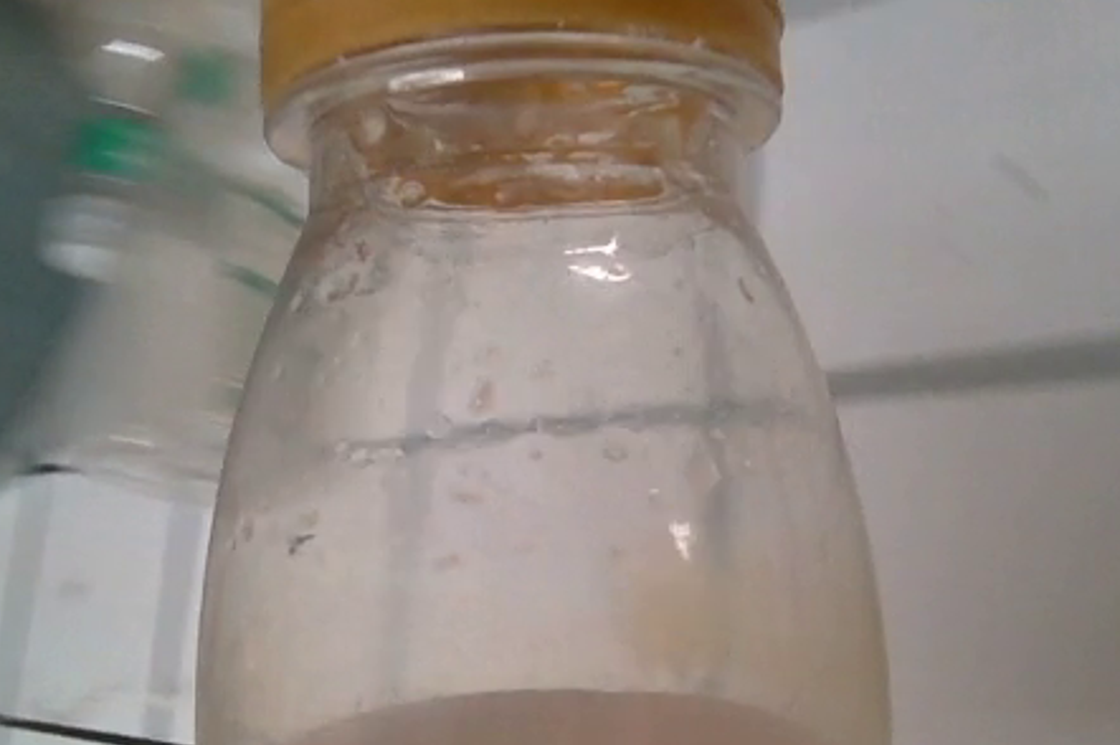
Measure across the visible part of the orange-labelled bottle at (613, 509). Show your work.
True size: about 5.0 cm
Opposite edges: (216, 509), (860, 509)
Apparent size = 860 - 216 = 644 px
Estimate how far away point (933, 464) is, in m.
0.204
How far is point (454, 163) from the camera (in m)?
0.070
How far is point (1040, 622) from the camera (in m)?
0.188
